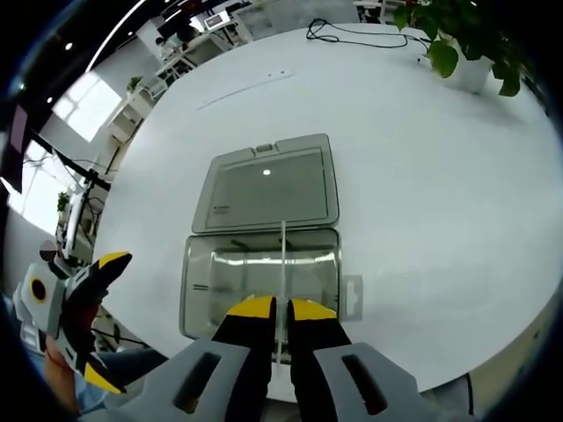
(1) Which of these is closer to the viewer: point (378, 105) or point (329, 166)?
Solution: point (329, 166)
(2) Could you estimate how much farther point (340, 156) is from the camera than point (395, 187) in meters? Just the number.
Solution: 0.037
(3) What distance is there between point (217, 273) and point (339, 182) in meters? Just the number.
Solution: 0.184
